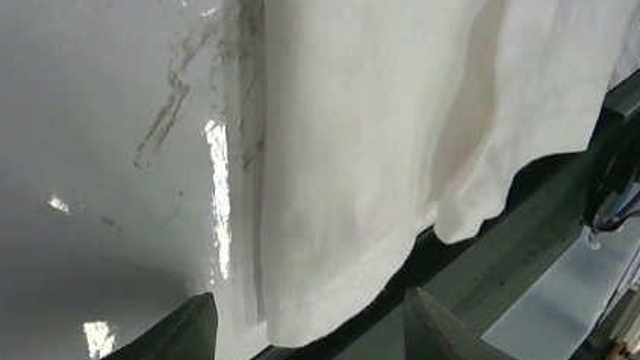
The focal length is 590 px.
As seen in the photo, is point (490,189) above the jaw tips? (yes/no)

Yes.

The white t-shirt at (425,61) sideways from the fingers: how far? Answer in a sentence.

I need to move sideways to line up with the white t-shirt at (425,61), and the move is 3.3 cm right.

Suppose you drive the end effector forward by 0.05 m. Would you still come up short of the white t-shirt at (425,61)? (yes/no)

Yes.

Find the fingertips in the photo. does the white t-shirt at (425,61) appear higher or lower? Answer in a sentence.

The white t-shirt at (425,61) is higher in the photo.

